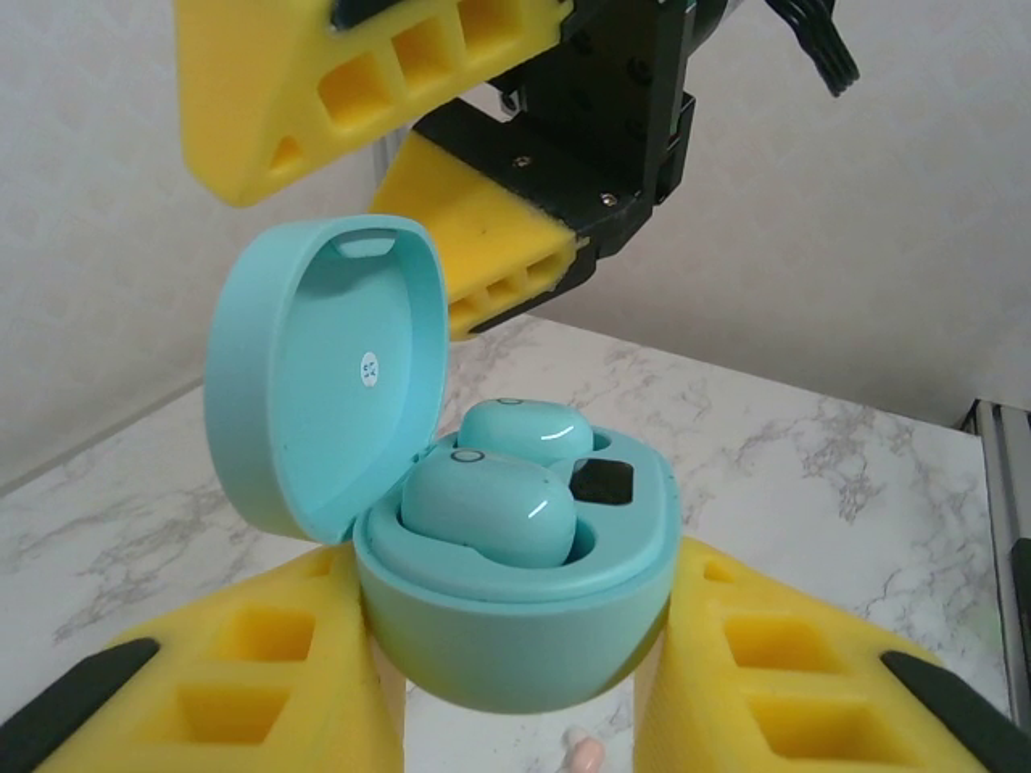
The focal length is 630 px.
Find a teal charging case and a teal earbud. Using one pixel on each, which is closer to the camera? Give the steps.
Teal charging case: pixel (327, 347), depth ≈ 9.0 cm
Teal earbud: pixel (503, 506), depth ≈ 7.0 cm
Depths: 7.0 < 9.0
Closer to the camera: teal earbud
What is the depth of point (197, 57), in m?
0.095
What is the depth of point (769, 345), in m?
0.737
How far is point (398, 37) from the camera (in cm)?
9.8
